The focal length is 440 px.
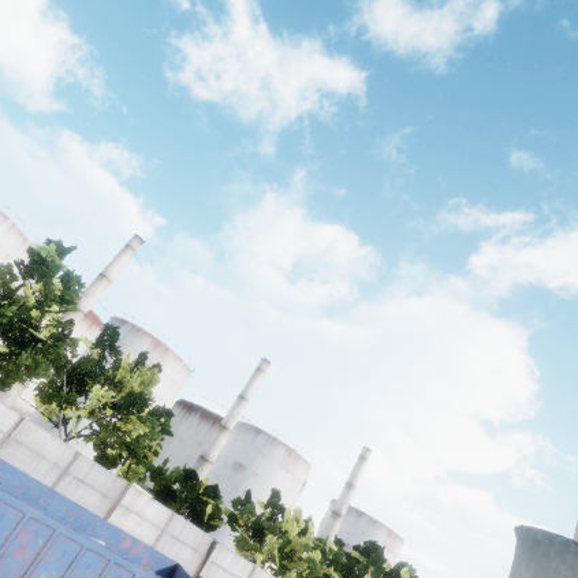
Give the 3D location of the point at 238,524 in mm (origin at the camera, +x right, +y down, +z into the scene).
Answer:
(-3555, 15982, 28480)

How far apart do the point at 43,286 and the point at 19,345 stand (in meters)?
3.04

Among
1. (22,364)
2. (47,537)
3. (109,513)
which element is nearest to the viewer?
(47,537)

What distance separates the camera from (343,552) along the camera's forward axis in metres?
35.4

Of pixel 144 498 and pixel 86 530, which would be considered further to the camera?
pixel 144 498

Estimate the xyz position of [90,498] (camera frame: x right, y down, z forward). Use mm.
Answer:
(-8941, 9430, 18184)

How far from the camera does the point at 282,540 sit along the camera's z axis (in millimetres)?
27100

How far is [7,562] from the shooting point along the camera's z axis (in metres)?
10.7

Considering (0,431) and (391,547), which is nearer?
(0,431)

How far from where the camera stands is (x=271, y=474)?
58873 mm

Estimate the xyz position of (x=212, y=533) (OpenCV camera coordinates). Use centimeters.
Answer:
(-1019, 3198, 5431)

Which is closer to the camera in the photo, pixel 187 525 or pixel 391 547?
pixel 187 525

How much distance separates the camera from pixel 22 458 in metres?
16.8

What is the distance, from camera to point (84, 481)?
59.3ft

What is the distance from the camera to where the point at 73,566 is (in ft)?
38.0

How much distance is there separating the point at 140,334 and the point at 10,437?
34.9 metres

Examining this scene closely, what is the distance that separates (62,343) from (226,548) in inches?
534

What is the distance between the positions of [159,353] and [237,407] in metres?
14.3

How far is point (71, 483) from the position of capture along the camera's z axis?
58.4 ft

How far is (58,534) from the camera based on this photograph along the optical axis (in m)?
11.5

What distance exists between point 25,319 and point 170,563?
13228mm

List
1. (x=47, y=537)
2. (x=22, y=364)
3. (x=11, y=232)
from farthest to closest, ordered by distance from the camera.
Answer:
(x=11, y=232) > (x=22, y=364) > (x=47, y=537)

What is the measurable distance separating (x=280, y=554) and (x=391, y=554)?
5515 centimetres
